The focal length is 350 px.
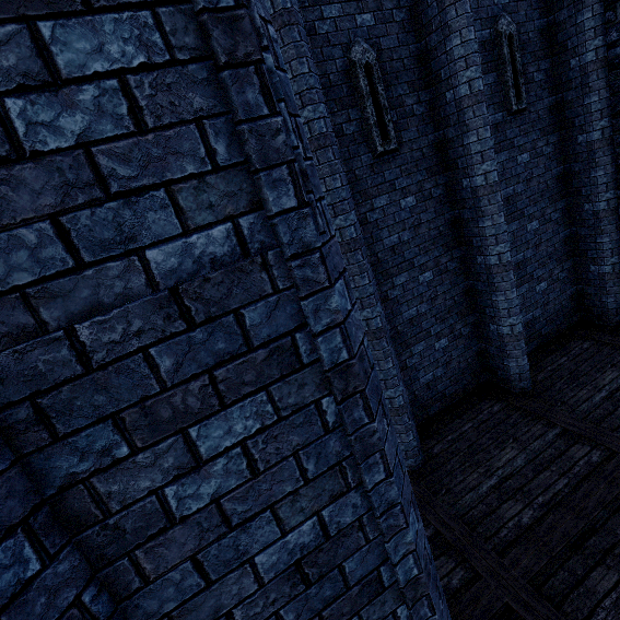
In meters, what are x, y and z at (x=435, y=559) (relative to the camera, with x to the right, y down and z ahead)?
(1.76, 3.46, 5.00)

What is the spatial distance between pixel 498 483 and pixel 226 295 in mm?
6125

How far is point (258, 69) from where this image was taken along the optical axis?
1.31 meters

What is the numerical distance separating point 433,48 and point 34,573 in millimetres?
7596

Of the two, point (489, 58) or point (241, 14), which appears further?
point (489, 58)

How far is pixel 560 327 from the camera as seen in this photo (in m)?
8.72

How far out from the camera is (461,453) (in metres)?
6.46

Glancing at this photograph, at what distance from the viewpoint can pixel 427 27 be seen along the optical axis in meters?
5.65

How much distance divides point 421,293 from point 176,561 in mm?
6142

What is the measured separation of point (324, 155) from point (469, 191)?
315 centimetres

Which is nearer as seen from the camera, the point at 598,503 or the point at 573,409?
the point at 598,503

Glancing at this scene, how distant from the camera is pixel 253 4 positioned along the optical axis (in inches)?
50.5

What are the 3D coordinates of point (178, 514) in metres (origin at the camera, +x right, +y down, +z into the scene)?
(-0.55, 0.86, 1.53)

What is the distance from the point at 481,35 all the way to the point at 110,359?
838 cm

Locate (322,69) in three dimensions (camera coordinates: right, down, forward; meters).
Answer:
(0.19, -3.79, 5.34)

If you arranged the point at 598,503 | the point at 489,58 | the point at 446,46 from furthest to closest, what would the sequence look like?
the point at 489,58
the point at 446,46
the point at 598,503

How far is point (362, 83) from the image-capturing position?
18.1 ft

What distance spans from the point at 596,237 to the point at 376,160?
5835 mm

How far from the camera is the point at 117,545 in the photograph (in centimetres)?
145

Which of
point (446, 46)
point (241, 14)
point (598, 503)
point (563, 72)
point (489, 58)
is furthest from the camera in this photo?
point (563, 72)

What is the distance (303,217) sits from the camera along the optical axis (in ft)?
4.89

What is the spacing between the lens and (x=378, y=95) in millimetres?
5674

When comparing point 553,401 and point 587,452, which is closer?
point 587,452
